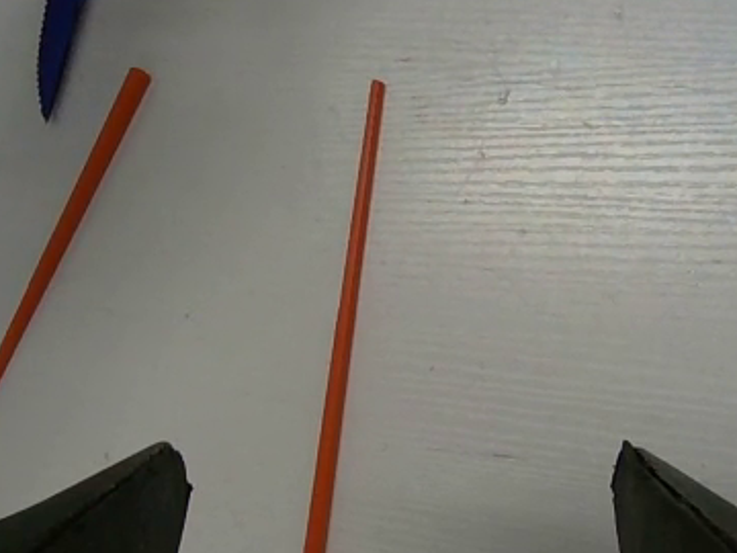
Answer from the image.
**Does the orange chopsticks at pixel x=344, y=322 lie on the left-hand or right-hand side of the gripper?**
left

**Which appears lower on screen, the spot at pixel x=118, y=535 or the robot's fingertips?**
the spot at pixel x=118, y=535

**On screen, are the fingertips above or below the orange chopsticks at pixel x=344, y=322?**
below

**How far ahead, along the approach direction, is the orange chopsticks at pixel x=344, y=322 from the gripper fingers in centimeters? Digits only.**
12.5

